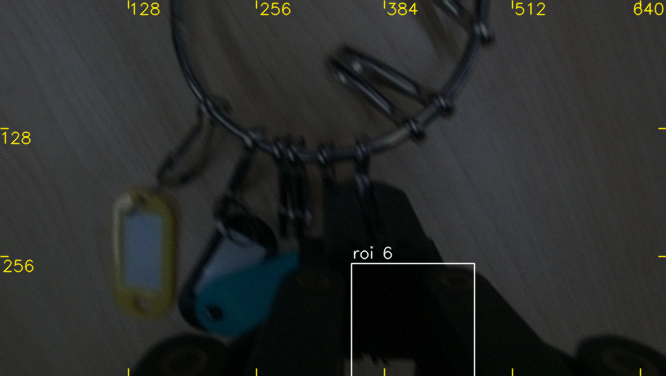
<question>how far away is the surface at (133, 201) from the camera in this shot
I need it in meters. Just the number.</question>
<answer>0.132</answer>
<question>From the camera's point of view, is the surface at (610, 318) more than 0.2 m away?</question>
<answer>No.</answer>
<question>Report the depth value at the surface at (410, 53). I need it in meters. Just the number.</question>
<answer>0.122</answer>
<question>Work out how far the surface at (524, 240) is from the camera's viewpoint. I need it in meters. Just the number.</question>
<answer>0.133</answer>
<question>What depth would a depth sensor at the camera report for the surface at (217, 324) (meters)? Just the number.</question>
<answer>0.137</answer>
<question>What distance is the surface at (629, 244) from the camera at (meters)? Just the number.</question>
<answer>0.132</answer>
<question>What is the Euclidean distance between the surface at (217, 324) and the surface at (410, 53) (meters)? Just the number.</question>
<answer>0.108</answer>
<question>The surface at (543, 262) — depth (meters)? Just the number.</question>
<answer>0.135</answer>
